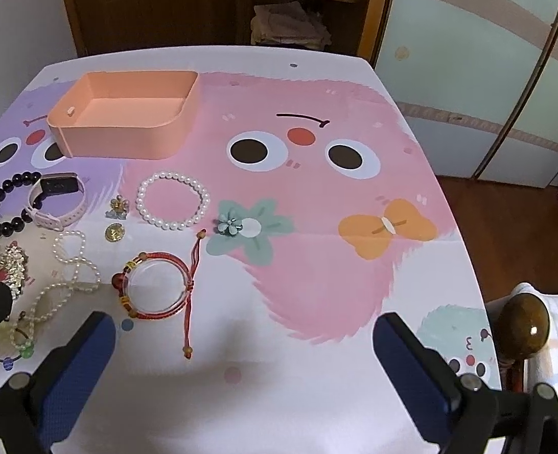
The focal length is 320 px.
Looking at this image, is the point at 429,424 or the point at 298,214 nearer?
the point at 429,424

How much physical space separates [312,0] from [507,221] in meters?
1.428

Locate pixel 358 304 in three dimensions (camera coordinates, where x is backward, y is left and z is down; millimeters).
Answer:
(-251, -68, 65)

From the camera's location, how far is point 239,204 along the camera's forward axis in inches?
11.66

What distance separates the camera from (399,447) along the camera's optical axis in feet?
0.602

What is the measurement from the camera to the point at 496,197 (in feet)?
4.577

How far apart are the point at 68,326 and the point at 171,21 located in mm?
1518

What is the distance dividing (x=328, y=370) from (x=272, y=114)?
0.308 metres

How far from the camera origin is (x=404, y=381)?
0.276 feet

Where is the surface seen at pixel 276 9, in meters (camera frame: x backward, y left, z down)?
(-1.113, -0.017, -0.931)

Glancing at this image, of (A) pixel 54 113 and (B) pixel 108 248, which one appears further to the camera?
(A) pixel 54 113

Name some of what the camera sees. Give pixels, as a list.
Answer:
- red cord bracelet (156,288)

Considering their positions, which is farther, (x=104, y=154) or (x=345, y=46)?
(x=345, y=46)

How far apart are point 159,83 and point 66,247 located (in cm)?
24.9

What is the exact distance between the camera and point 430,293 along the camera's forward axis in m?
0.264

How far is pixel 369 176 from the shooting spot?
341 mm

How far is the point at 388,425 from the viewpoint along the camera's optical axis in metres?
0.194

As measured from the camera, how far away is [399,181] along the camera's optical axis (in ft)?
1.129
